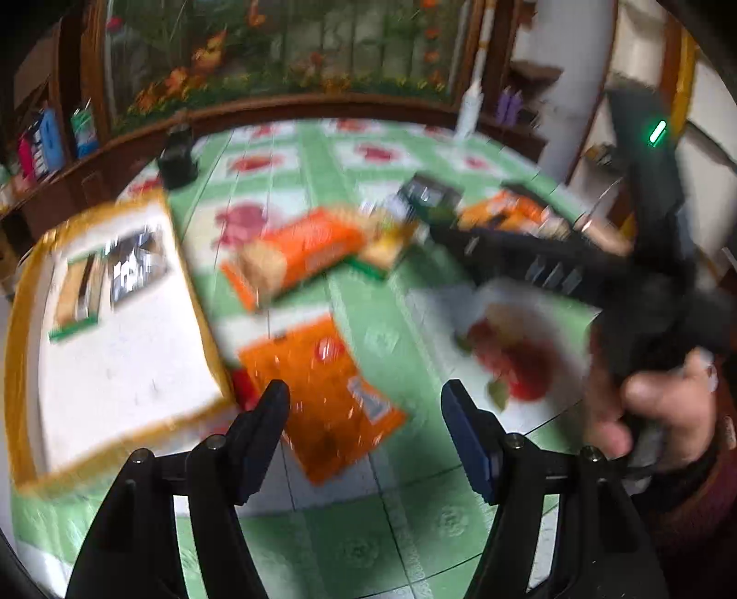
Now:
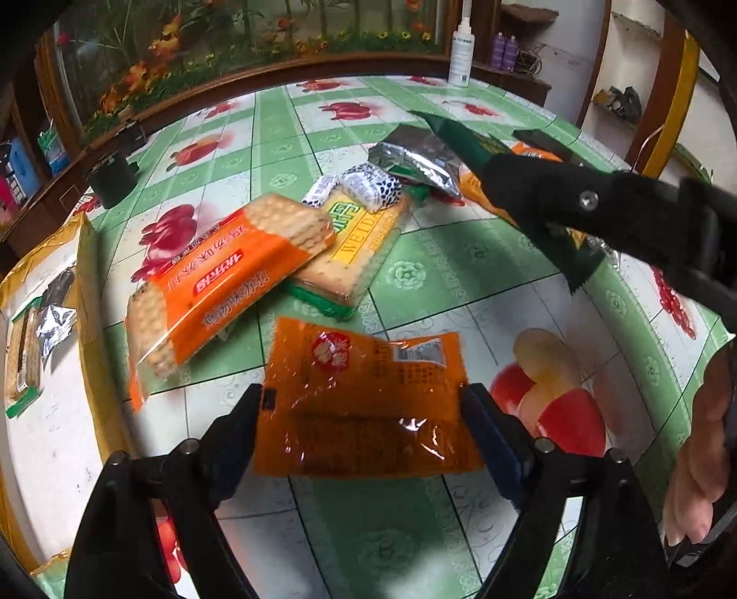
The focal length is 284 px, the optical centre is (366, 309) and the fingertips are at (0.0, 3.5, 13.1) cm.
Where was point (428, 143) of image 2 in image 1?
[438, 187]
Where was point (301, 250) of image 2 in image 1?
[363, 238]
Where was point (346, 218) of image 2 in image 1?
[386, 226]
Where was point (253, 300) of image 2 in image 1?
[331, 262]
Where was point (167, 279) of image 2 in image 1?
[275, 239]
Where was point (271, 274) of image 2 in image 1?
[345, 247]
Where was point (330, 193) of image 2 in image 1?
[374, 211]
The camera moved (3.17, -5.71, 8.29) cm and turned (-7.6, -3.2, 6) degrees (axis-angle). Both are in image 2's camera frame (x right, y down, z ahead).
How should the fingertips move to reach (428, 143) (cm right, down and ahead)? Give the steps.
In image 1: (438, 187)
Lens distortion: too large to triangulate
Depth ≈ 17.9 cm
Right of the camera ≈ 4.6 cm
Down from the camera ≈ -12.3 cm
Offset = (right, down, depth) - fingertips = (4.6, -12.3, 17.9) - (0.0, 3.5, 13.1) = (4.6, -15.8, 4.8) cm
Would closing now pinch that exact spot? no
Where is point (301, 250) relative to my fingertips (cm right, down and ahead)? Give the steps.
In image 1: (363, 238)
Lens distortion: small
Corrected for the turn = (363, 238) rotated by (7.6, 3.2, -6) degrees = (369, 196)
Parallax in x = 369 - 301 = 68 px
Pixels from centre = 369 - 366 = 3 px
Depth = (focal length * move right - pixels from centre * move ahead) / parallax = (284 * 3.17 - 3 * 8.29) / 68 = (900.28 - 24.87) / 68 = 875.41 / 68 = 12.9 cm
Right of the camera ≈ -3.1 cm
Down from the camera ≈ -2.8 cm
Offset = (right, down, depth) - fingertips = (-3.1, -2.8, 12.9) - (0.0, 3.5, 13.1) = (-3.1, -6.3, -0.2) cm
Would closing now pinch that exact spot? no
